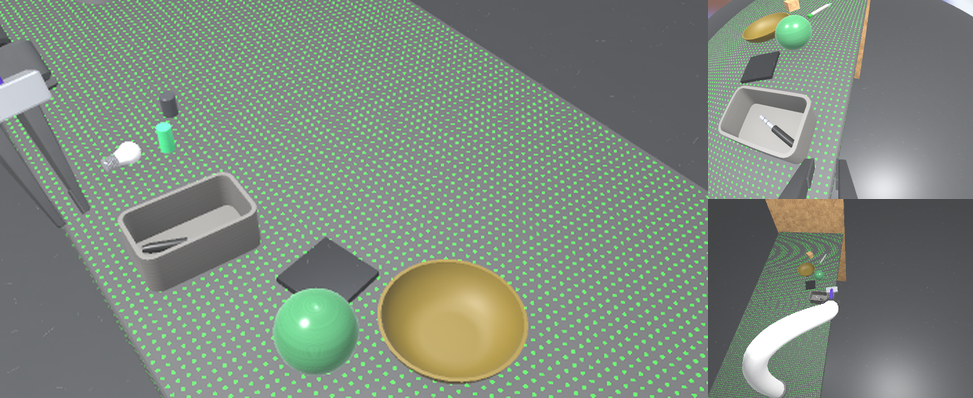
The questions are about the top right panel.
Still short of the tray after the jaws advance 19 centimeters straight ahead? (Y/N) N
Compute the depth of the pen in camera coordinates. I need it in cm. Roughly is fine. 30 centimeters
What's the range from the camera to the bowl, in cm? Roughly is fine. 28 centimeters
